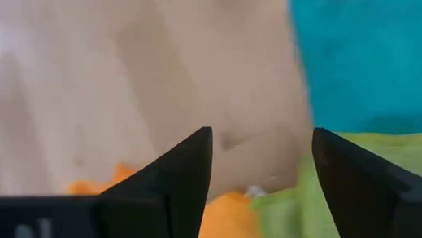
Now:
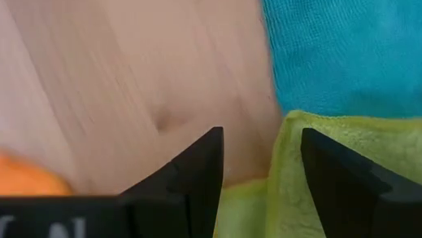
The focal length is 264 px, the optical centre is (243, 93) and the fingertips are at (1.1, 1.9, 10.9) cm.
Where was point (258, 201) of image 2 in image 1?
[298, 202]
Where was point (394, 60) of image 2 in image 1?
[411, 88]
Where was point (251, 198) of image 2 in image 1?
[291, 201]
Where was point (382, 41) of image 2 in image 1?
[397, 73]
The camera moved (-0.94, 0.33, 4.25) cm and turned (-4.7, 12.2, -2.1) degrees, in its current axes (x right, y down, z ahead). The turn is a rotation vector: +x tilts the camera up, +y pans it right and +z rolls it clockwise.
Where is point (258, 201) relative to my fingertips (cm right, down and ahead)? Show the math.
Match in image 1: (298, 202)
Lens distortion: small
Without the rotation = (298, 202) rotated by (4.7, -12.2, 2.1) degrees = (237, 176)
Parallax in y = 176 - 201 = -25 px
Pixels from centre = 176 - 93 = 83 px
Depth = (focal length * move down - pixels from centre * move ahead) / parallax = (264 * 0.33 - 83 * 4.25) / (-25) = (87.12 - 352.75) / (-25) = -265.63 / (-25) = 10.6 cm
Right of the camera = (x - centre x) * depth / focal length = (258 - 243) * 10.6 / 264 = 0.6 cm
Down from the camera = (y - centre y) * depth / focal length = (201 - 93) * 10.6 / 264 = 4.3 cm
Offset = (right, down, depth) - fingertips = (0.6, 4.3, 10.6) - (1.1, 1.9, 10.9) = (-0.5, 2.4, -0.3) cm
Is that point where the fingertips would close? no
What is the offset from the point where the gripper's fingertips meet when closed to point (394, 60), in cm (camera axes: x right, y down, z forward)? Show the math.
Match in image 1: (411, 88)
Lens distortion: small
Without the rotation = (411, 88) rotated by (4.7, -12.2, 2.1) degrees = (341, 72)
Parallax in x = 341 - 394 = -53 px
Pixels from centre = 341 - 243 = 98 px
Depth = (focal length * move right - pixels from centre * move ahead) / parallax = (264 * (-0.94) - 98 * 4.25) / (-53) = (-248.16 - 416.5) / (-53) = -664.66 / (-53) = 12.5 cm
Right of the camera = (x - centre x) * depth / focal length = (394 - 243) * 12.5 / 264 = 7.1 cm
Down from the camera = (y - centre y) * depth / focal length = (60 - 93) * 12.5 / 264 = -1.6 cm
Offset = (right, down, depth) - fingertips = (7.1, -1.6, 12.5) - (1.1, 1.9, 10.9) = (6.0, -3.5, 1.6) cm
Is that point where the fingertips would close? no
